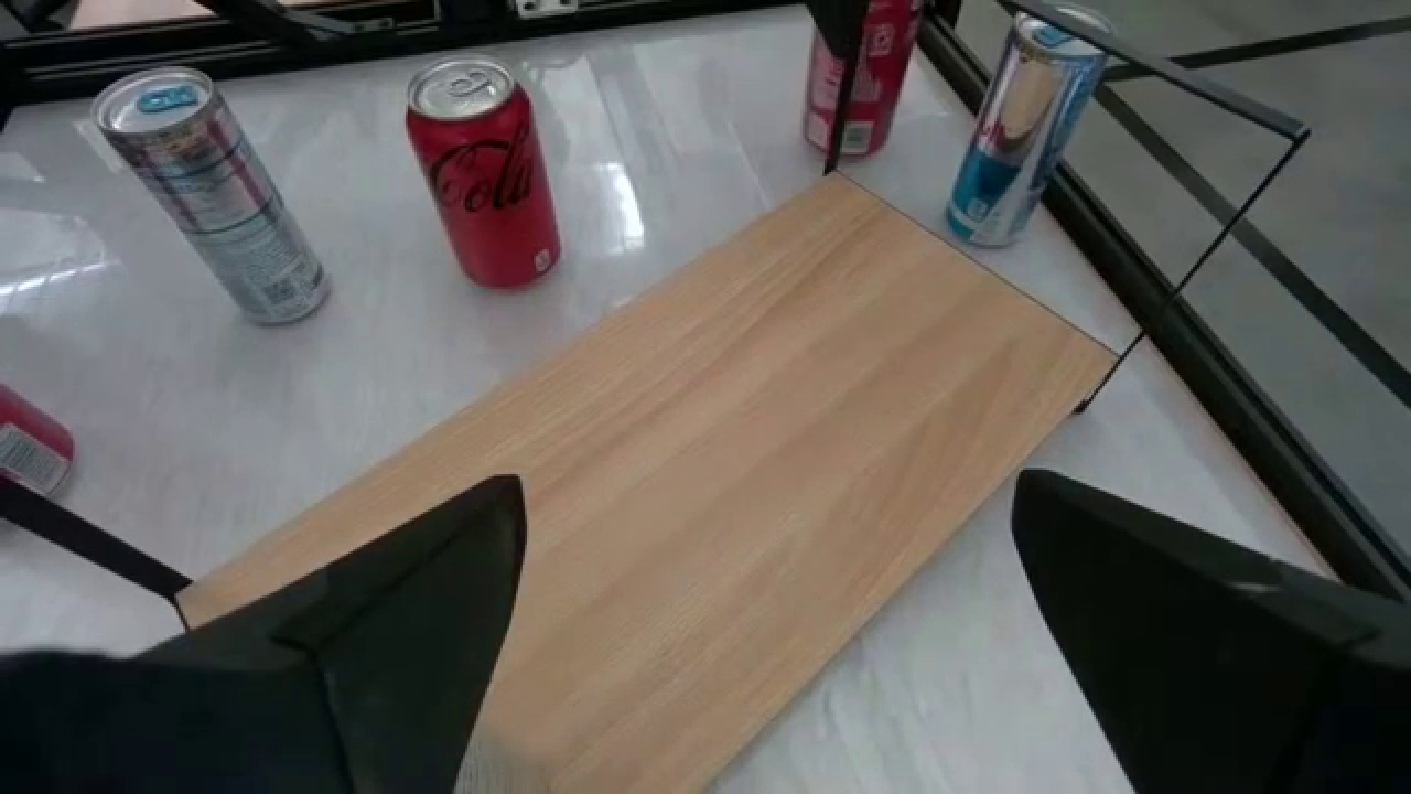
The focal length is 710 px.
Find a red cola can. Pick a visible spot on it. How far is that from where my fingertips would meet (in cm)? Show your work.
Where the fingertips would meet: at (766, 520), depth ≈ 10.9 cm
Red cola can: at (472, 133), depth ≈ 35.5 cm
Forward = object depth − fingertip depth = 35.5 − 10.9 = 24.6 cm
Right of the fingertips ≈ -12.3 cm
Down from the fingertips ≈ -15.1 cm
Distance = √(forward² + right² + down²) = √(24.6² + (-12.3)² + (-15.1)²) = 31.4 cm
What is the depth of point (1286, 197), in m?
1.776
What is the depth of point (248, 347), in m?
0.428
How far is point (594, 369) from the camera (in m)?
0.361
